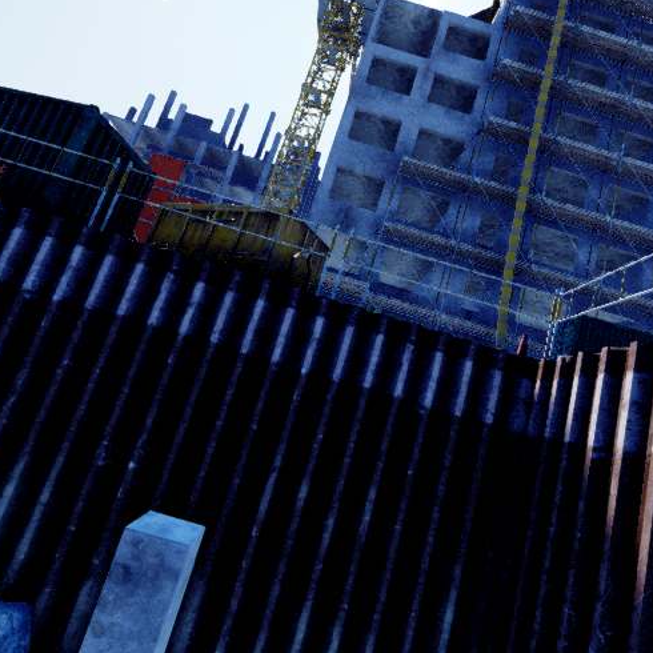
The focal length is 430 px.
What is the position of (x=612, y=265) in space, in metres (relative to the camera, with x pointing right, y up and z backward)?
(18.91, 4.03, -27.29)

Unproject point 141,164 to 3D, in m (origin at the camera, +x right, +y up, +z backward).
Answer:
(-4.38, 3.87, -10.25)

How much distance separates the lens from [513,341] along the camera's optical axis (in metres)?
21.3

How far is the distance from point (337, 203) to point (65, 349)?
64.2ft

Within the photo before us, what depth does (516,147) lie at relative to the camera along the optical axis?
82.7ft

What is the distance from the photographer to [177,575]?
3937mm

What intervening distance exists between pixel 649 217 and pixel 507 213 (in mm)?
9002

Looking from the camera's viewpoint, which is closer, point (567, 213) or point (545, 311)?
point (567, 213)

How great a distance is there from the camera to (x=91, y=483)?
634cm

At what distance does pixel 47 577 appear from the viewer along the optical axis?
20.1 feet

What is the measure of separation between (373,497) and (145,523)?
3.35 m

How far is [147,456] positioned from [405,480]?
3.87m

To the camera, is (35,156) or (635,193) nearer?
(35,156)

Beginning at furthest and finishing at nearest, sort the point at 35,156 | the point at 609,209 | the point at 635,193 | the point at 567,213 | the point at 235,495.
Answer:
1. the point at 609,209
2. the point at 635,193
3. the point at 567,213
4. the point at 35,156
5. the point at 235,495

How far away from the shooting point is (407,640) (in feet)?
20.0

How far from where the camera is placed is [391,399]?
6698 mm

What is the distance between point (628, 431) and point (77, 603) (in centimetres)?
732

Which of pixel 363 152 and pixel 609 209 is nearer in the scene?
pixel 363 152

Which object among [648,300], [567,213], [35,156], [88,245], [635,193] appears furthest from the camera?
[635,193]

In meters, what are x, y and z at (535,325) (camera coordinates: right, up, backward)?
(15.56, 0.08, -31.12)

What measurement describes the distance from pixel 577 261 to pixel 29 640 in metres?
27.1

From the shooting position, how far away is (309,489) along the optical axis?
6.44 m

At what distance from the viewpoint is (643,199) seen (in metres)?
26.1
